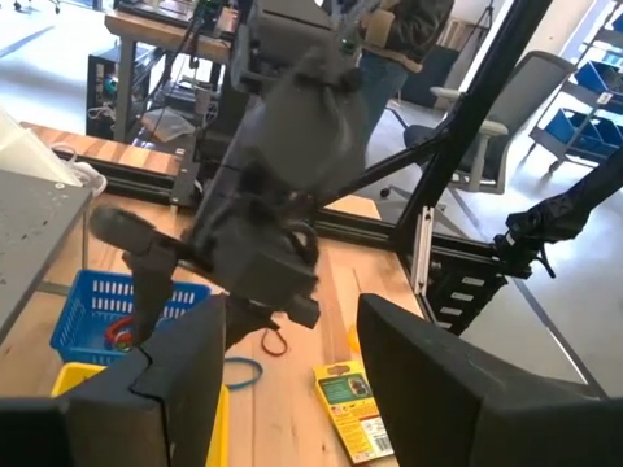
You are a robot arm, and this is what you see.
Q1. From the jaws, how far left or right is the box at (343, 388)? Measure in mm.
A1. About 89 mm to the right.

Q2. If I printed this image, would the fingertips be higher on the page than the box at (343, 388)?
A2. Yes.

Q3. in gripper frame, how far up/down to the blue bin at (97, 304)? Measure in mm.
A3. Go 189 mm down.

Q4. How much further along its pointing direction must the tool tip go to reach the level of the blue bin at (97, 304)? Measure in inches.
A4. Estimated 13.5 in.

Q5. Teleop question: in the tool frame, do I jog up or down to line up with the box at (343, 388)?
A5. Move down.

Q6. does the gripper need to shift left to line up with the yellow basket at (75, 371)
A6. Yes

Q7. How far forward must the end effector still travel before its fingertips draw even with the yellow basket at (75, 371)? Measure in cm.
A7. About 21.8 cm, forward only.

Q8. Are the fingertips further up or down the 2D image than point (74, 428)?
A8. The fingertips are further up in the 2D image.

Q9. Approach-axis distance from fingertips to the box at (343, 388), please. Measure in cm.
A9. 30.8 cm or so.

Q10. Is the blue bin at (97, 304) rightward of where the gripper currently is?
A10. No

